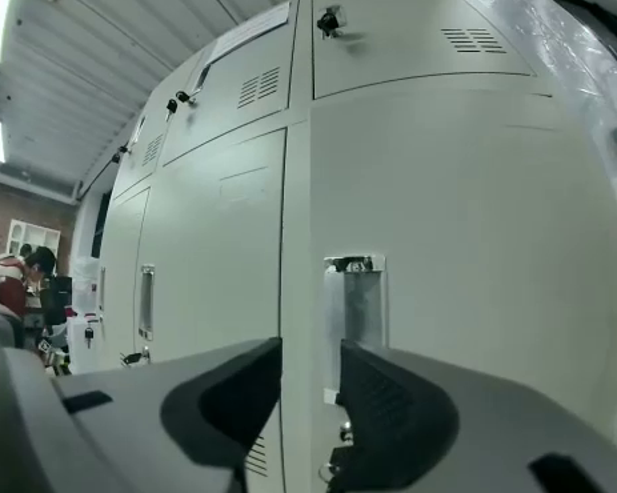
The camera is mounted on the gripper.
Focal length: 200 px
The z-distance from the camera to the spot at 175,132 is 31.4 centimetres.
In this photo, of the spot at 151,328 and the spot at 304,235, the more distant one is the spot at 151,328.
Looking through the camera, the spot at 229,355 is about 7.8 centimetres away.
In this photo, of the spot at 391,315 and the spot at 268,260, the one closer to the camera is the spot at 391,315.
